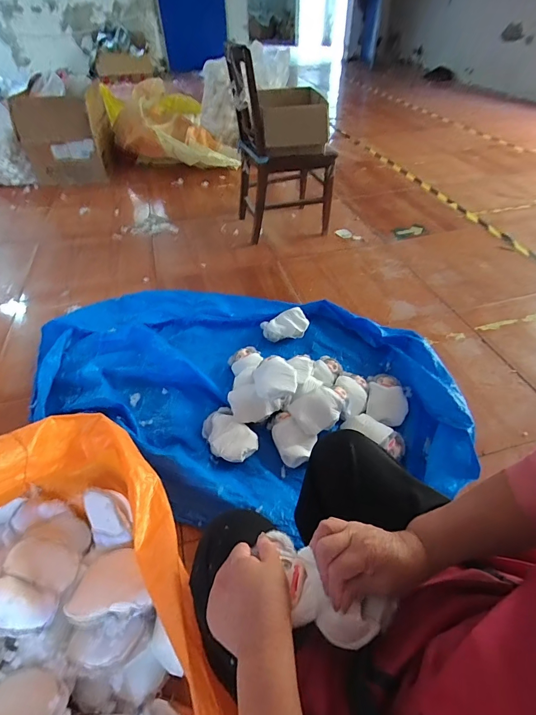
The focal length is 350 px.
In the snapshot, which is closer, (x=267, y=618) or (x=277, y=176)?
(x=267, y=618)

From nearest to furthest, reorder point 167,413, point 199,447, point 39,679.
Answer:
point 39,679
point 199,447
point 167,413

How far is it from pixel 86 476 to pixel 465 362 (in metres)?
1.263

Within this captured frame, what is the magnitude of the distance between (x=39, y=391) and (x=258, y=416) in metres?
0.705

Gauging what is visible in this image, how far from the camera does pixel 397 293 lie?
1.572 meters

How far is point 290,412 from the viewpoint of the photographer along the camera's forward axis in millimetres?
1049

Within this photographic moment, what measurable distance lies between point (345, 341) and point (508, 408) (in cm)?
56.0

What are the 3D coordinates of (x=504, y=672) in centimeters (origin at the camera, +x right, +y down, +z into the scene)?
(14.0, 18.7, 21.0)

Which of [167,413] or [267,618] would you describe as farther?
[167,413]

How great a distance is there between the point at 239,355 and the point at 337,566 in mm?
893

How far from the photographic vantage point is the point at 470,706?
0.209m

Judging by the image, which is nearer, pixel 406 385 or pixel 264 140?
pixel 406 385

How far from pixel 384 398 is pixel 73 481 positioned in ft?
2.960

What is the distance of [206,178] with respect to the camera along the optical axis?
241.3 cm

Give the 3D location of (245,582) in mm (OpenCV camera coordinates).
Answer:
(-24, 238, 376)

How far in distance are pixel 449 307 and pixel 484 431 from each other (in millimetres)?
615

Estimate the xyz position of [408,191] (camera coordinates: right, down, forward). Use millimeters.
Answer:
(903, -1066, 2277)

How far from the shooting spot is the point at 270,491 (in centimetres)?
90.8

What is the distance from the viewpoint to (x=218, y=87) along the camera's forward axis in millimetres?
2150

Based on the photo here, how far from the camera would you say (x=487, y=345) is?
1328 mm

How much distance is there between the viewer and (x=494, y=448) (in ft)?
3.384

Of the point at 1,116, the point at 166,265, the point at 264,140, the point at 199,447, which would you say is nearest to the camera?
the point at 199,447

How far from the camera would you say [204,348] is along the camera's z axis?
4.431ft
